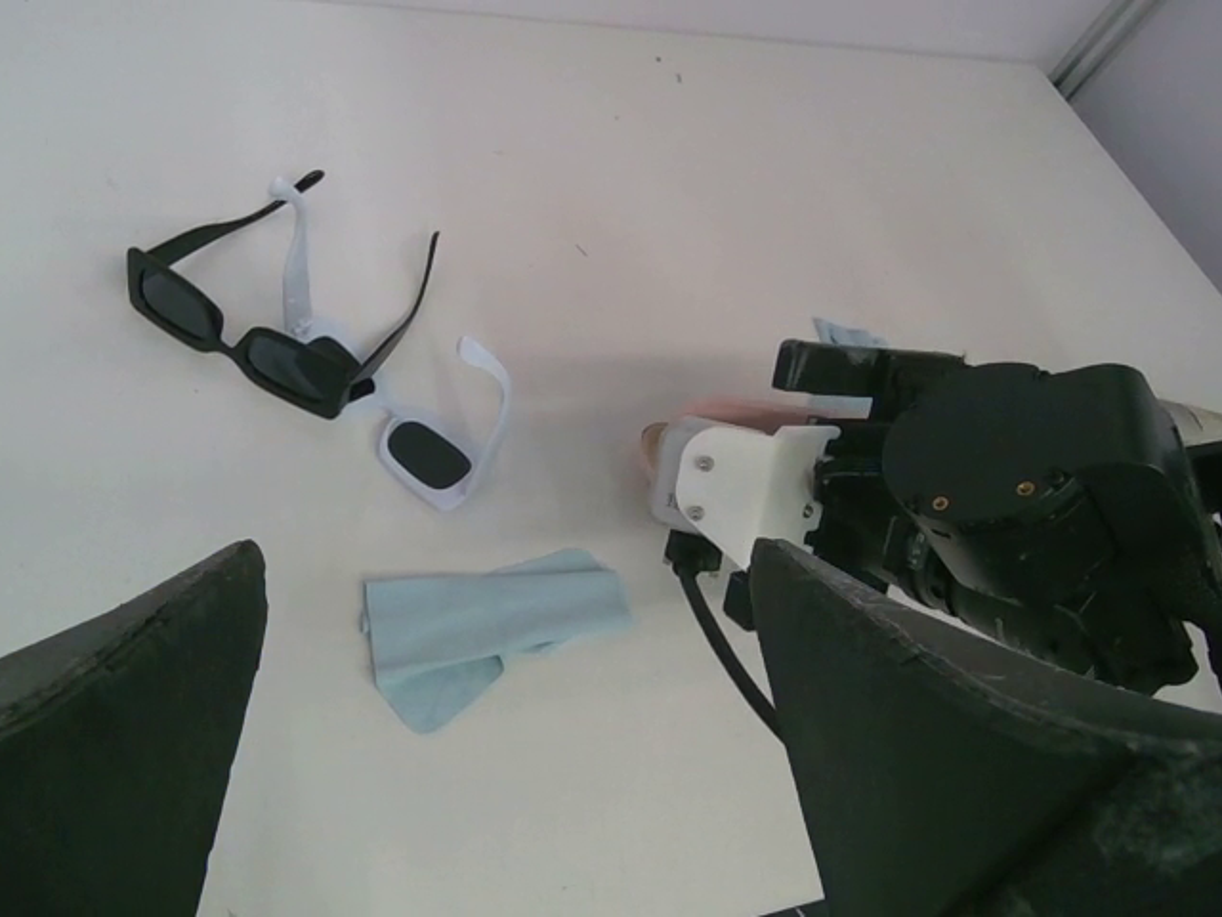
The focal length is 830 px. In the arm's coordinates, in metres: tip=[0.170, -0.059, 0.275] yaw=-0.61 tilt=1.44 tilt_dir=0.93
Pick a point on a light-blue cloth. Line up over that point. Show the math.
Light-blue cloth: at (449, 625)
Going straight down, the gripper lands at: (390, 805)
Error right in the image ≈ 0.024 m
Error up in the image ≈ 0.086 m
Image right, in the arm's axes = (cos(yaw), sin(yaw)) = (cos(-0.61), sin(-0.61)) = (0.820, -0.573)
Image up, in the arm's axes = (-sin(yaw), cos(yaw)) = (0.573, 0.820)
Move = error right × image right + error up × image up = 0.024 × (0.820, -0.573) + 0.086 × (0.573, 0.820) = (0.069, 0.057) m
New position = tip + move = (0.170, -0.059) + (0.069, 0.057) = (0.239, -0.002) m
Length of the move = √(0.069² + 0.057²) = 0.089 m
Lined up before moving (within 0.02 m)? 0.089 ≥ 0.02, so no
